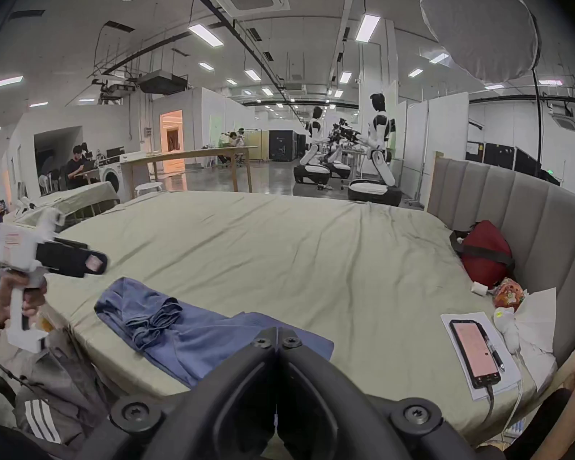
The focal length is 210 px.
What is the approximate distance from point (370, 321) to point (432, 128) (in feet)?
10.985

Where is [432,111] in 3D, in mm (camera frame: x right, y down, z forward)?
(2202, -1825, 2290)

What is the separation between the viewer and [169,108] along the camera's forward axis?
19.215ft

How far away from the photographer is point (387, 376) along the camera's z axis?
0.231m

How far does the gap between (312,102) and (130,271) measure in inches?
329.59

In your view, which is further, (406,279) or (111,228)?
(111,228)

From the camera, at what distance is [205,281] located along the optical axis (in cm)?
42.6

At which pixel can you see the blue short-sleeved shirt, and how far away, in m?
(194,332), 0.265 m

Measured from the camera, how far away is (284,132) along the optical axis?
7270mm

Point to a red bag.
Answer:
(487, 250)

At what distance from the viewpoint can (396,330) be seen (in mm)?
314

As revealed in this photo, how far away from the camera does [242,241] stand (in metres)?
0.623

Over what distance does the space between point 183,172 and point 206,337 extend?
279.89 inches

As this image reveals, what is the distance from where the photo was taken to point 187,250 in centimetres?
54.8

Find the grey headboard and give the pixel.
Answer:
[518,209]

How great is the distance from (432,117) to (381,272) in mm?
3262

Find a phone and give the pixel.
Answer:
(474, 352)

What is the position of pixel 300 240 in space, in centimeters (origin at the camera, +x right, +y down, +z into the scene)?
(4.2, 3.4, 64.5)

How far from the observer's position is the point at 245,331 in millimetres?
276

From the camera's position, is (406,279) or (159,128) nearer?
(406,279)

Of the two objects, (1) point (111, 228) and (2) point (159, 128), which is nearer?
(1) point (111, 228)
